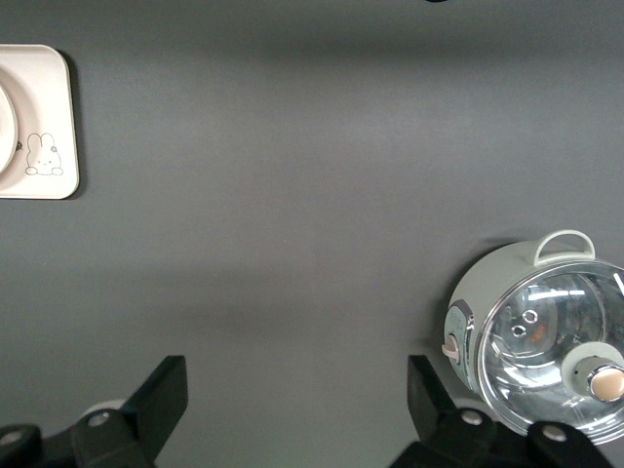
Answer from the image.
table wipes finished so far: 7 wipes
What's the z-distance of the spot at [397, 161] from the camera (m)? 0.552
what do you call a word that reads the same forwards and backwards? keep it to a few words a palindrome
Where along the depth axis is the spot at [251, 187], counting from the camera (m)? 0.568
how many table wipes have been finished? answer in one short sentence 7 wipes have been finished so far.
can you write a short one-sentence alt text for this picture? a robot gripper above a grey surface with a glass-lidded electric pot and a pale tray with a bunny on it.
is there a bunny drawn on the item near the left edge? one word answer yes
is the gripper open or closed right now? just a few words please it's open
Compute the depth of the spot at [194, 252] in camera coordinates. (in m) 0.590
